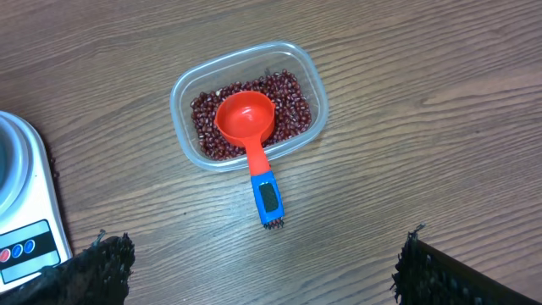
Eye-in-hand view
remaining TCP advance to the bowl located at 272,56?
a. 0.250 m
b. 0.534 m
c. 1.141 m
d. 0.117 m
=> a
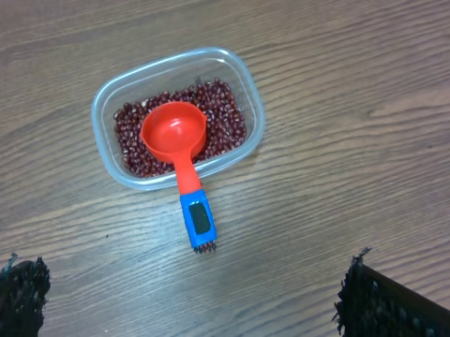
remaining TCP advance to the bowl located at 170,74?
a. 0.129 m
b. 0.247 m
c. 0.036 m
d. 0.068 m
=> b
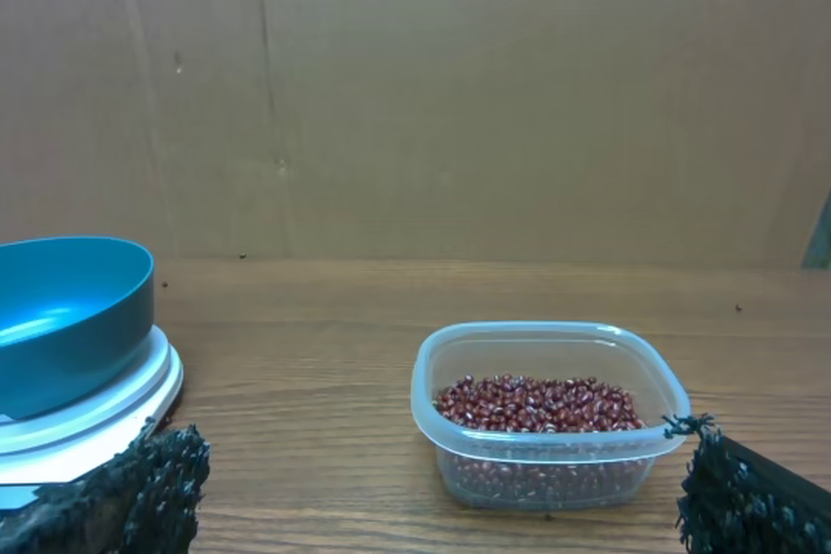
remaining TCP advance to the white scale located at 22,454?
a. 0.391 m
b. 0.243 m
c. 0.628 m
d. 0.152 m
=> d
